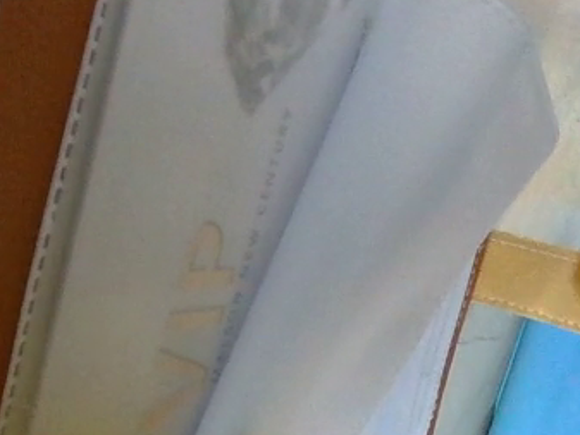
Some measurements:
pixel <358, 413> observed depth (centimeters) = 10.8
pixel <59, 404> camera range (centimeters) = 6.7
closer one (pixel <152, 251>, pixel <379, 214>) = pixel <152, 251>
pixel <281, 380> camera distance (centimeters) = 9.4
line length pixel <59, 404> to pixel <152, 251> (centimeters) = 1.9
spatial distance pixel <190, 214> to pixel <281, 380> (centimeters) = 3.1
depth of pixel <140, 274> (centimeters) = 7.2
pixel <379, 214> to pixel <140, 274> dist (centimeters) = 3.8
